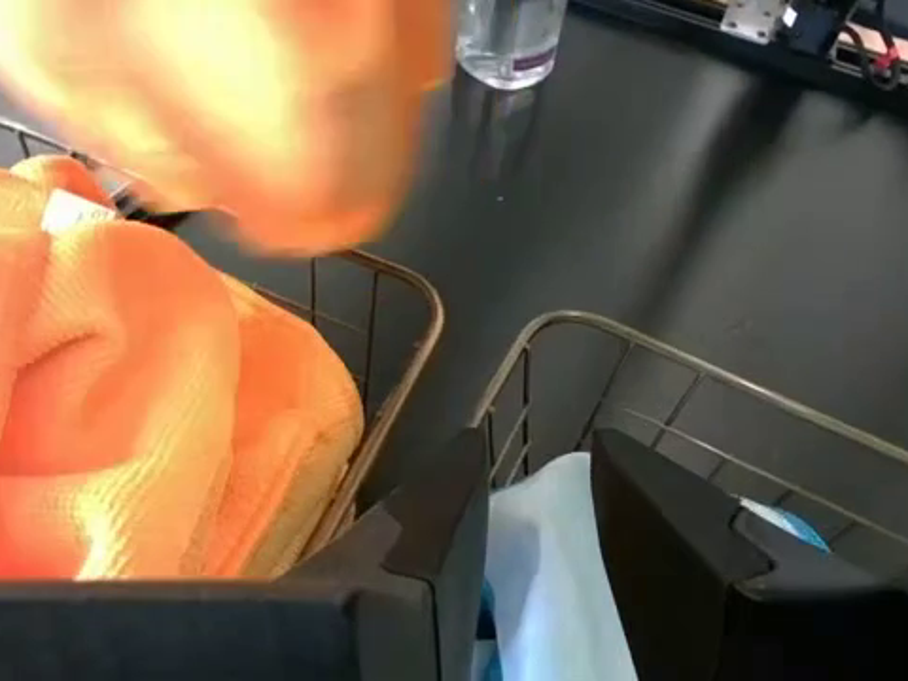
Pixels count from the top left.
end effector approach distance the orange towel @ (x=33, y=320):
3 cm
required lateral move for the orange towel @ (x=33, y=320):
Left
